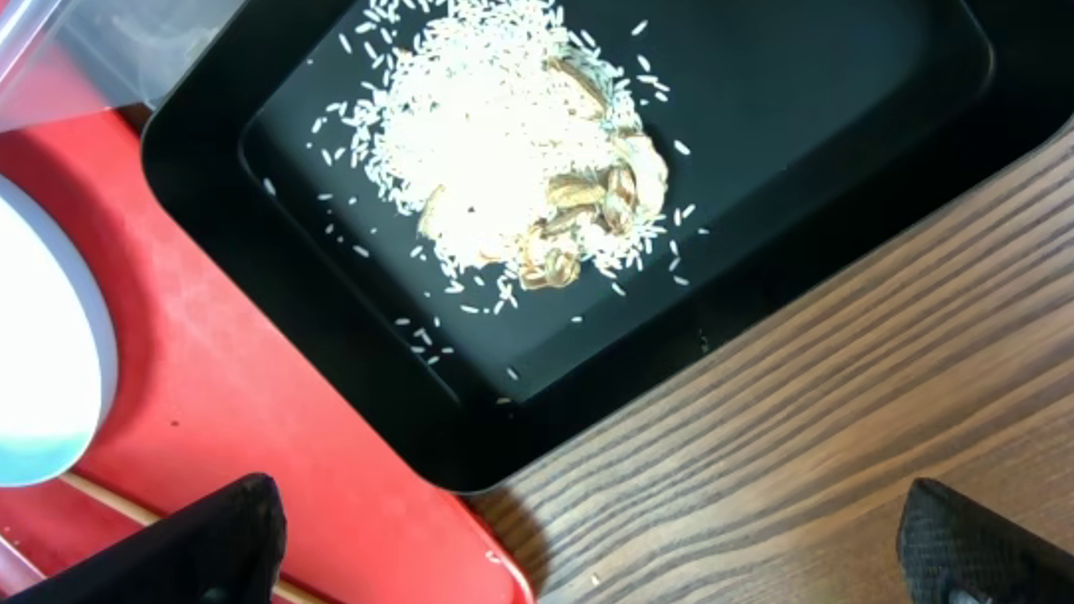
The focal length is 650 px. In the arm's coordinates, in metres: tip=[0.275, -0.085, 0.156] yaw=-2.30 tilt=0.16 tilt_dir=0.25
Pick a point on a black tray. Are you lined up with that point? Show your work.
Black tray: pixel (870, 46)
Going straight down, the gripper lands at: (650, 224)
Gap right in the picture: about 0.072 m
Gap up in the picture: about 0.065 m
Picture right, in the arm's axes = (cos(yaw), sin(yaw)) = (cos(-2.30), sin(-2.30)) = (-0.666, -0.746)
Picture up, in the arm's axes = (-sin(yaw), cos(yaw)) = (0.746, -0.666)
Move = gap right * picture right + gap up * picture up = 0.072 * (-0.666, -0.746) + 0.065 * (0.746, -0.666) = (0.001, -0.097) m
New position = tip + move = (0.275, -0.085) + (0.001, -0.097) = (0.276, -0.182) m
Length of the move = sqrt(0.001^2 + (-0.097)^2) = 0.097 m
Lined up (within 0.02 m)? 0.097 >= 0.02, so no
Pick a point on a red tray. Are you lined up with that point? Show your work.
Red tray: pixel (228, 410)
Going straight down, the gripper lands at: (650, 224)
Gap right in the picture: about -0.206 m
Gap up in the picture: about -0.107 m
Picture right, in the arm's axes = (cos(yaw), sin(yaw)) = (cos(-2.30), sin(-2.30)) = (-0.666, -0.746)
Picture up, in the arm's axes = (-sin(yaw), cos(yaw)) = (0.746, -0.666)
Move = gap right * picture right + gap up * picture up = -0.206 * (-0.666, -0.746) + (-0.107) * (0.746, -0.666) = (0.057, 0.225) m
New position = tip + move = (0.275, -0.085) + (0.057, 0.225) = (0.332, 0.140) m
Length of the move = sqrt(0.057^2 + 0.225^2) = 0.232 m
Lined up (within 0.02 m)? 0.232 >= 0.02, so no
